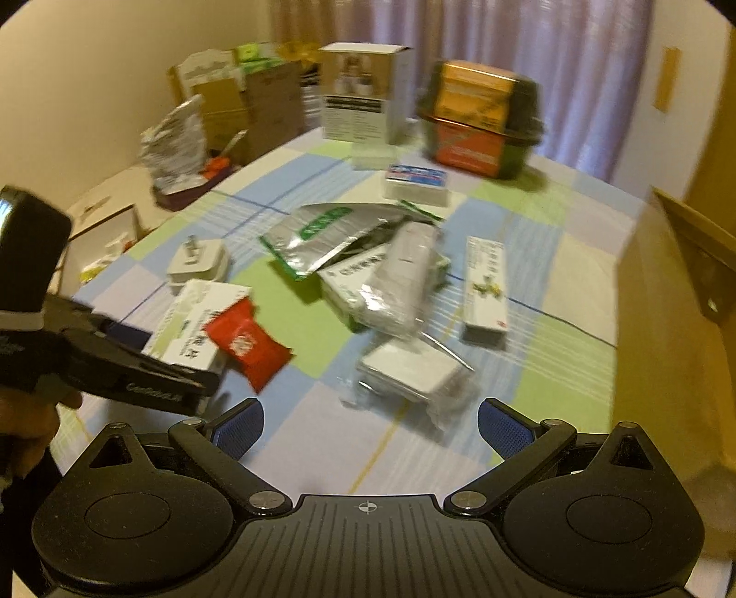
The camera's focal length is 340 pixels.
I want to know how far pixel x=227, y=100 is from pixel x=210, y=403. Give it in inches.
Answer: They're about 45.3 inches apart.
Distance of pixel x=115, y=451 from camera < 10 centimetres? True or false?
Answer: True
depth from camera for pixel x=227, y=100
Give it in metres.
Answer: It's about 0.953 metres away.
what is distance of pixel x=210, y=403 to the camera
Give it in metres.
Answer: It's roughly 0.244 metres from the lens.
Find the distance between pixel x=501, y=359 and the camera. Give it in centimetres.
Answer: About 27.9 centimetres from the camera.
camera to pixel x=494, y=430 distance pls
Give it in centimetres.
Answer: 11.3 centimetres from the camera.
